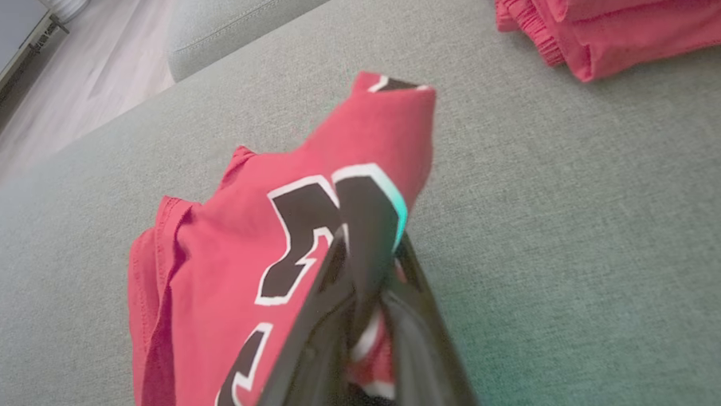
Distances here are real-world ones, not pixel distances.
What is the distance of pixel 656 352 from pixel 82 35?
3192 millimetres

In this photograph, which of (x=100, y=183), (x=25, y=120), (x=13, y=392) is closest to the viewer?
(x=13, y=392)

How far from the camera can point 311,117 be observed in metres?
0.272

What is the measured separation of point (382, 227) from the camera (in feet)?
0.259

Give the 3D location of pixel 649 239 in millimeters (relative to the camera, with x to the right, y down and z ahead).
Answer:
(115, 15, 153)

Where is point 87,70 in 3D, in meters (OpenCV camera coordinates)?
(-1.397, -0.677, 1.982)

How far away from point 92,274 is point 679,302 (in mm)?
347

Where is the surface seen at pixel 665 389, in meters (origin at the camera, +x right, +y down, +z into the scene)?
(0.106, 0.065, 0.131)

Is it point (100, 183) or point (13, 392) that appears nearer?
point (13, 392)

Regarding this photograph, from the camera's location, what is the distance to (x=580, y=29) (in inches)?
7.02

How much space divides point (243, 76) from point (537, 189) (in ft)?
0.914

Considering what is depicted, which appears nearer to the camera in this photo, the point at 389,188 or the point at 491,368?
the point at 389,188

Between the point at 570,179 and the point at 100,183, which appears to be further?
the point at 100,183

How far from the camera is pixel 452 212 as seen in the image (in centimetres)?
19.1

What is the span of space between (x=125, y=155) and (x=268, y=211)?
1.002 feet

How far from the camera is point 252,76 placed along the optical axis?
0.347 m

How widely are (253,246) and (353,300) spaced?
0.267 ft

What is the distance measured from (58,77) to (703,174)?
2801 mm

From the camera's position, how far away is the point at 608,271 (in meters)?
0.153

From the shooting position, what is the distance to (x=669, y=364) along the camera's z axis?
0.435ft

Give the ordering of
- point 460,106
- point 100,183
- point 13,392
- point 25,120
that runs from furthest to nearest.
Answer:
point 25,120 > point 100,183 > point 13,392 > point 460,106

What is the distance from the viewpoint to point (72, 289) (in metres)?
0.288

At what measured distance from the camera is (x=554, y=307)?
0.509ft
